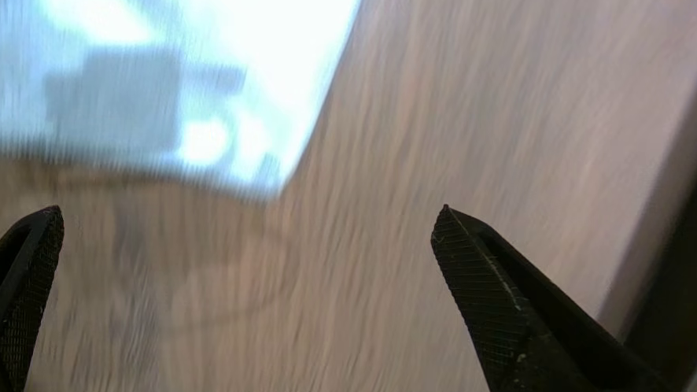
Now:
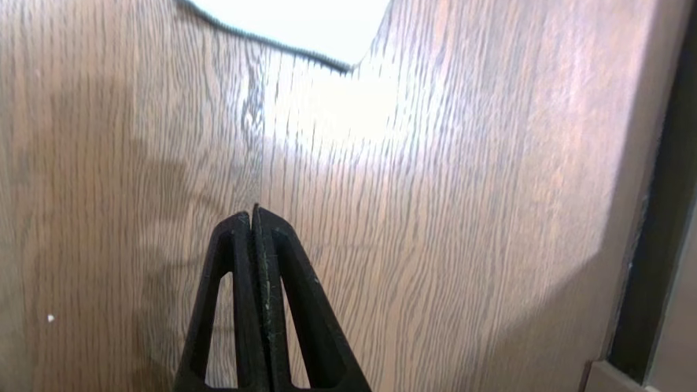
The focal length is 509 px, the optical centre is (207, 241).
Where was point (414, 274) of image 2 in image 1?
[362, 386]
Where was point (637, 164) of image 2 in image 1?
[641, 231]
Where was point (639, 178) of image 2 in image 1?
[641, 246]
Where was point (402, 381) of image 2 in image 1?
out of view
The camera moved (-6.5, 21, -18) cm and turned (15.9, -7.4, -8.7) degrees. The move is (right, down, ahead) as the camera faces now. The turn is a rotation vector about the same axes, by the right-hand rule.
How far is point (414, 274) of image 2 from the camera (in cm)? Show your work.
Match in image 1: (362, 386)
Lens distortion: small
With the camera's turn undone = (362, 386) rotated by (-15.9, 7.4, 8.7) degrees = (425, 603)
Disparity in y = 603 - 274 = 329 px
Pixels from centre = 603 - 241 = 362 px
Depth = (focal length * move down - pixels from centre * move ahead) / disparity = (509 * 21 - 362 * (-18)) / 329 = (10689 - (-6516)) / 329 = 17205 / 329 = 52.3 cm
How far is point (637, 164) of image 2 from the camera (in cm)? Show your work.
Match in image 1: (641, 231)
Lens distortion: too large to triangulate
Estimated depth ≈ 47.9 cm
